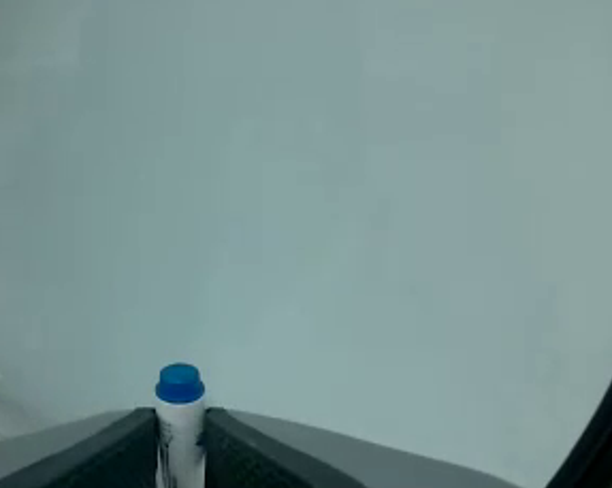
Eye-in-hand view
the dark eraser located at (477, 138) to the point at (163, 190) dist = No dark eraser in this image
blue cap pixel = (180, 384)
